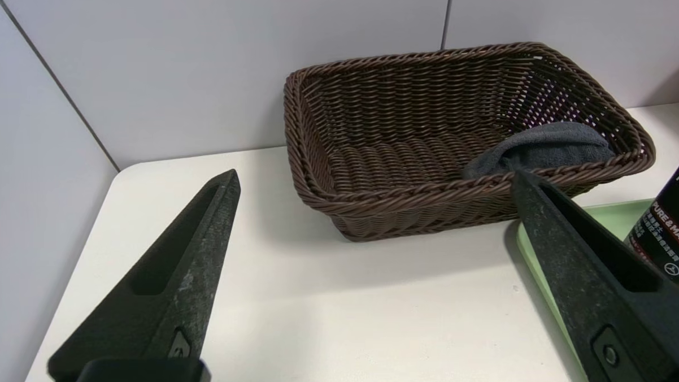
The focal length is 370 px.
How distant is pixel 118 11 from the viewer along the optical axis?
33.5 centimetres

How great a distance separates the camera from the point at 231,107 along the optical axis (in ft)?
1.37

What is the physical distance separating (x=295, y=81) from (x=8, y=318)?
1.045 ft

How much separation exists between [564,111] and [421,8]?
0.18m

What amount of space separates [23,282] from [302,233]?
0.798ft

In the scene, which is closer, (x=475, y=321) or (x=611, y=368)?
(x=611, y=368)

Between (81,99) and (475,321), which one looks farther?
(81,99)

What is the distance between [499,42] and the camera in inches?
15.71

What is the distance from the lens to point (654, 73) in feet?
1.48

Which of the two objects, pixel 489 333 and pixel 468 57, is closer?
pixel 489 333

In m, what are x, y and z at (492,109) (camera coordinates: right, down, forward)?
(0.186, -0.098, 0.440)

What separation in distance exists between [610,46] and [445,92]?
20.3 cm

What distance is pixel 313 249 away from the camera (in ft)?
1.17

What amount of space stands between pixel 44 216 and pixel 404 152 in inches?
14.64

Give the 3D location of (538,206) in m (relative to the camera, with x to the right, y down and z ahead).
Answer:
(0.055, 0.004, 0.100)

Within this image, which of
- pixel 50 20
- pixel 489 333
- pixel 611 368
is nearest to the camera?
pixel 611 368

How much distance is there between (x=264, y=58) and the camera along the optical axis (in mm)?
382

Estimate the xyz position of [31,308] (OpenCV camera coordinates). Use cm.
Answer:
(-26.7, 10.2, 31.5)

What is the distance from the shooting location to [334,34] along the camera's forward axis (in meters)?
0.37

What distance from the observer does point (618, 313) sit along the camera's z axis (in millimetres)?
70

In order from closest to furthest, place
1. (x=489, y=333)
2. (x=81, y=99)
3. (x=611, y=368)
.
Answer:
(x=611, y=368) → (x=489, y=333) → (x=81, y=99)

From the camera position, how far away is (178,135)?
0.44m

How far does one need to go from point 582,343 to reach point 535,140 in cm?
26.7
